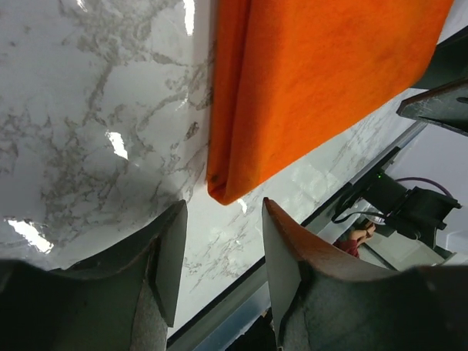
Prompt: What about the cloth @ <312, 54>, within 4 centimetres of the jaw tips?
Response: no

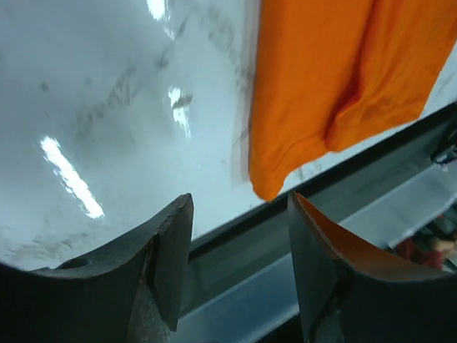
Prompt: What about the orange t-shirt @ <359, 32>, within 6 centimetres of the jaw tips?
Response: no

